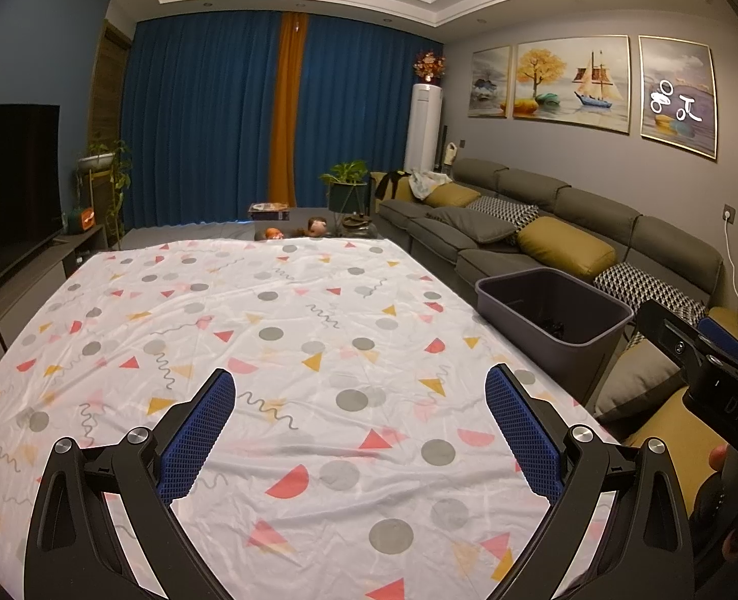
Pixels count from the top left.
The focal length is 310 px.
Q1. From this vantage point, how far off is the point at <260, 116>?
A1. 267.2 cm

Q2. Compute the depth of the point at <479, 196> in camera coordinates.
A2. 241.3 cm

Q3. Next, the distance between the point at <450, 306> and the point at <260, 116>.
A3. 314.2 cm

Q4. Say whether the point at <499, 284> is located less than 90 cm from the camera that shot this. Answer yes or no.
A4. yes

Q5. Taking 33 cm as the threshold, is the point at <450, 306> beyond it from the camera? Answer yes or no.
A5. yes

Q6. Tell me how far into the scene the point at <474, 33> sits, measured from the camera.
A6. 230.7 cm

